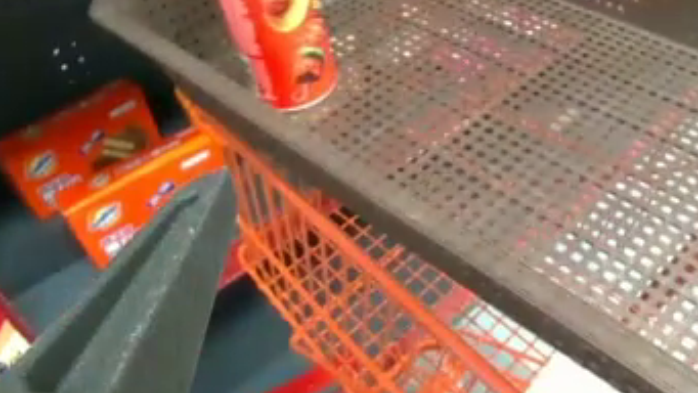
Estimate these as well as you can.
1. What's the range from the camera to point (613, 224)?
399 mm
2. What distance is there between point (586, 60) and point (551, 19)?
63 mm
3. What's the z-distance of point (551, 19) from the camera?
551 mm
